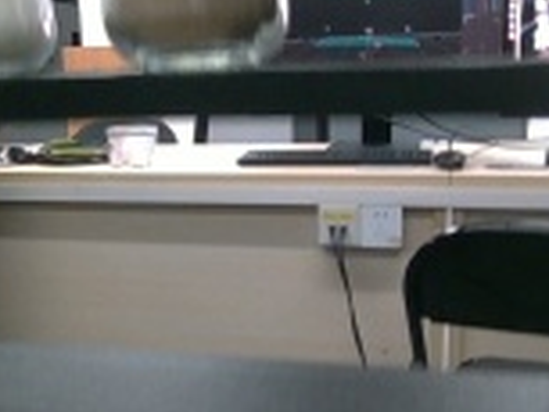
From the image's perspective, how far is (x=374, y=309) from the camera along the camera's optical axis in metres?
1.530

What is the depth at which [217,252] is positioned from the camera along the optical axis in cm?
159.8

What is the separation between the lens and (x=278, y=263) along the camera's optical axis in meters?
1.569

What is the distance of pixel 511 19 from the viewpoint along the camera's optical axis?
174.0 centimetres

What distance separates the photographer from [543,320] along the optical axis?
0.994m

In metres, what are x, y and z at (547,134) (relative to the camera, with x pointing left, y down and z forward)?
(-0.649, -0.169, 1.888)

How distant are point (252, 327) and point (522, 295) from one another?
28.47 inches

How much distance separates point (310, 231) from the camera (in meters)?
1.545

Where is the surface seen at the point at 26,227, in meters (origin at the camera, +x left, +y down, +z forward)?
(0.544, 0.049, 1.700)

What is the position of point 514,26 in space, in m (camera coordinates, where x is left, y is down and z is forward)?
(-0.525, -0.390, 1.741)

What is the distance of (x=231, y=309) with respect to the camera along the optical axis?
1.607 metres

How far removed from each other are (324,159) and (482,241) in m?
0.772

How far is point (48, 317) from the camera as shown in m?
1.720

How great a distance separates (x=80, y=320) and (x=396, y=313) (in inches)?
27.11

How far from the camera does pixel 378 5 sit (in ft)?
5.920
